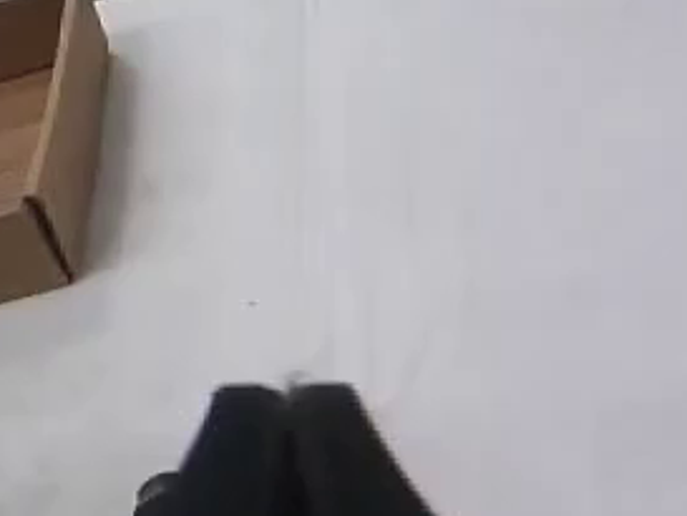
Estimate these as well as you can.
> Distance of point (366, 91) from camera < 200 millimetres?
No.
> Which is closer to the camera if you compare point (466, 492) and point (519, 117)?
Point (466, 492).
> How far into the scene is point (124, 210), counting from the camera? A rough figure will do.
457 millimetres.
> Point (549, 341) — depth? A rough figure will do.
359 millimetres.
